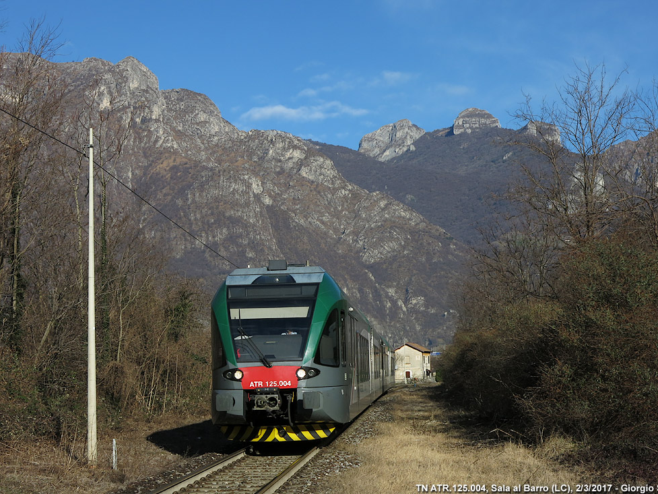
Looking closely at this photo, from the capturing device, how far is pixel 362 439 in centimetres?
1852

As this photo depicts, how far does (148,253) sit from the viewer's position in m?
30.1

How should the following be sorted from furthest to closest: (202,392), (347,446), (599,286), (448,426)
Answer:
(202,392)
(448,426)
(347,446)
(599,286)

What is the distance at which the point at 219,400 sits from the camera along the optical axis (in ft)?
45.9

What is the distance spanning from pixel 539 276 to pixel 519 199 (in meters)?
11.5

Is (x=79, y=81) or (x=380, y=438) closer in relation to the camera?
(x=380, y=438)

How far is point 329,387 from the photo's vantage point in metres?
14.4

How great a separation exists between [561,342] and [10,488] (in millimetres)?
11015

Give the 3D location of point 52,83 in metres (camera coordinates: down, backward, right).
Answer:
(-5.96, -23.88, -10.10)

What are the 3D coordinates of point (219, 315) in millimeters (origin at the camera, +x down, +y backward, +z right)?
(1517, -14618, -2432)

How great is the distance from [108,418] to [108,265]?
307 inches

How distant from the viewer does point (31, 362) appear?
19668 millimetres

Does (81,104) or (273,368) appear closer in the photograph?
(273,368)

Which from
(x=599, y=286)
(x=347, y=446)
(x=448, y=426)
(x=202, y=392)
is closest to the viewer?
(x=599, y=286)

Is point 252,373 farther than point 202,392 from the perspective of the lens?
No

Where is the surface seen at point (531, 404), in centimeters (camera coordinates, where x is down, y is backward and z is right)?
(345, -1451, 444)

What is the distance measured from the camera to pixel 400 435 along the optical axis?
18653 millimetres

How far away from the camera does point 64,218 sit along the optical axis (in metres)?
24.0

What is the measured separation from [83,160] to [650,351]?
75.5 feet

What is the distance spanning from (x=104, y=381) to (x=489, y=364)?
518 inches

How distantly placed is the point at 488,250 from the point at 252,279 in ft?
104

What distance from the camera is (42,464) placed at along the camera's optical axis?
12.5m

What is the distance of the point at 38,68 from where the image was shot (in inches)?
915
